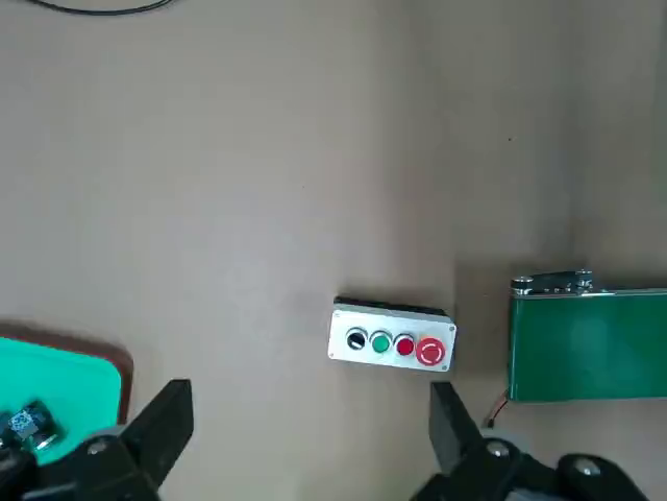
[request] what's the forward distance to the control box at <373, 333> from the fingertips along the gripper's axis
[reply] About 387 mm.
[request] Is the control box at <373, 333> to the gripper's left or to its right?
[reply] Right.
